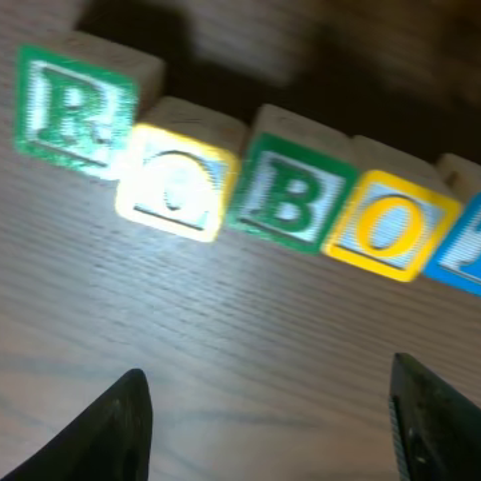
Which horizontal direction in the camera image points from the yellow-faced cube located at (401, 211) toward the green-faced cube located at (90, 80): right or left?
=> left
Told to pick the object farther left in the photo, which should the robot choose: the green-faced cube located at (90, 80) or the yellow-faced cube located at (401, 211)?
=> the green-faced cube
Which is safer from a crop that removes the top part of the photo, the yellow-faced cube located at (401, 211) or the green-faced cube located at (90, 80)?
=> the yellow-faced cube
